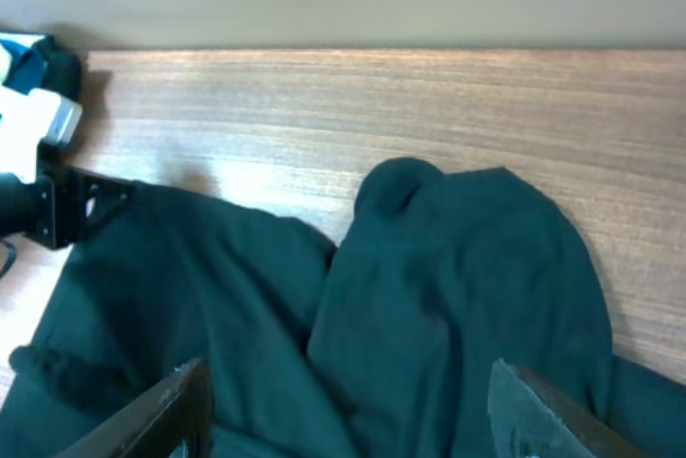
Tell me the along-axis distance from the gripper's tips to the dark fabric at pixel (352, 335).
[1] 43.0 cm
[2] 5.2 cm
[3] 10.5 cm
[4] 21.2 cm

4

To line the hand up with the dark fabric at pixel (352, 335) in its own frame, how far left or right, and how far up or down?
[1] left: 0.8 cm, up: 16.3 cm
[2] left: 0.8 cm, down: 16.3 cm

2

